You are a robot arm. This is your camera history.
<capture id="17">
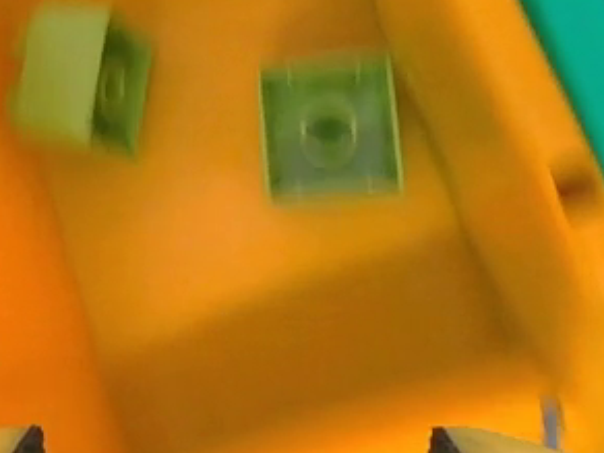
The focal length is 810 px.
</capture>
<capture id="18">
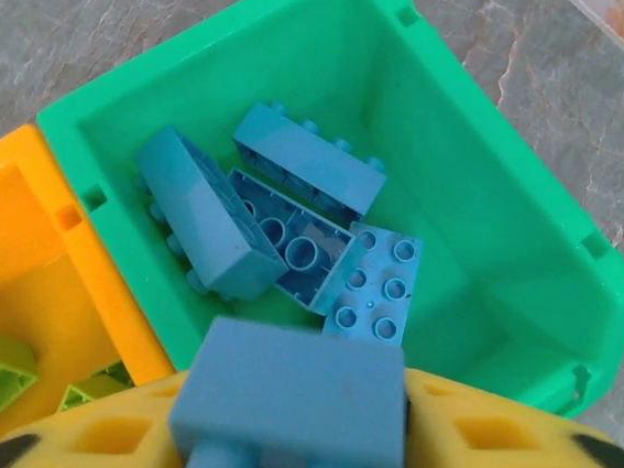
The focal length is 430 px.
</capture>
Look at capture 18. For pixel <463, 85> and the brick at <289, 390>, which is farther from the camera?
pixel <463, 85>
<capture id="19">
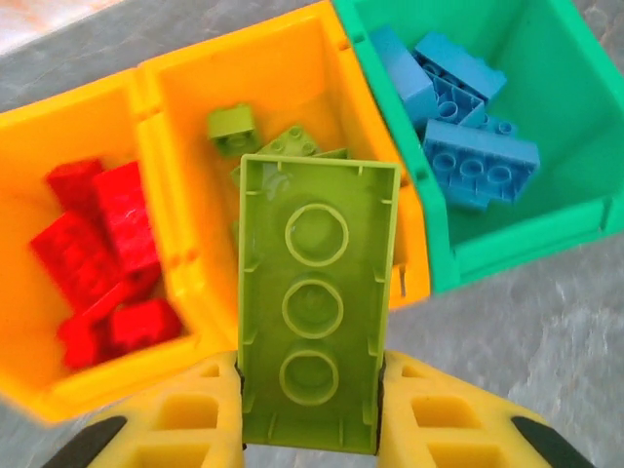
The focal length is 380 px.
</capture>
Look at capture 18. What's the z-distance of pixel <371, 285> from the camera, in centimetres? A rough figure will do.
17 cm
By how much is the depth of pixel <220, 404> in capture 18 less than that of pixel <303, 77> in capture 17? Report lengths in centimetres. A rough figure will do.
12 cm
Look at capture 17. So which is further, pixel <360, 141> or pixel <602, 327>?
pixel <360, 141>
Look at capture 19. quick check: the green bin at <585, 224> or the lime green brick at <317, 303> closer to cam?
the lime green brick
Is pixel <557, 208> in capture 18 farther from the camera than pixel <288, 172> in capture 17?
no
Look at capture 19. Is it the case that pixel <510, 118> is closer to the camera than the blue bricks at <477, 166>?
no
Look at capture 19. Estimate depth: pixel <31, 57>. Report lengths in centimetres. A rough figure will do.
33 cm
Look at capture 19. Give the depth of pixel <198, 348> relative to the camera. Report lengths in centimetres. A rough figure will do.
21 cm
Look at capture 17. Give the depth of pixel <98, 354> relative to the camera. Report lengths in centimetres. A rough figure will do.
21 cm
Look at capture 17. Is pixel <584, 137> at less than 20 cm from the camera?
yes
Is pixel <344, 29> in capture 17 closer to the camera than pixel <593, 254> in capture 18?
no
